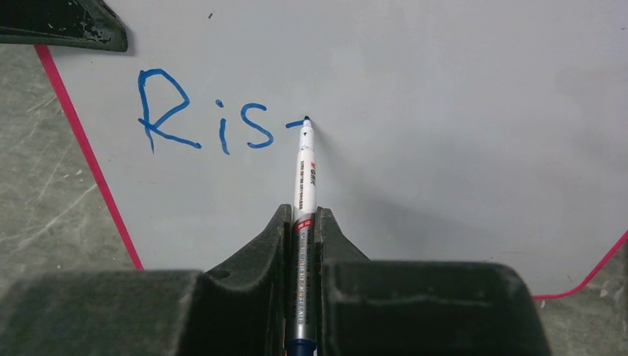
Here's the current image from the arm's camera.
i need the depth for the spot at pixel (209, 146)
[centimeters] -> 20.6 centimeters.
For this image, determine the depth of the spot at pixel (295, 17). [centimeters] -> 16.3 centimeters.
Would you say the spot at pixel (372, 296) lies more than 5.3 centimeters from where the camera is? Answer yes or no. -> No.
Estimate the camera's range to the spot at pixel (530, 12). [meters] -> 0.165 meters.
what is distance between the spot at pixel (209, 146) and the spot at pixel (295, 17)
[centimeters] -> 9.4 centimeters.
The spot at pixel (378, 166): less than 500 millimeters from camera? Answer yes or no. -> Yes.
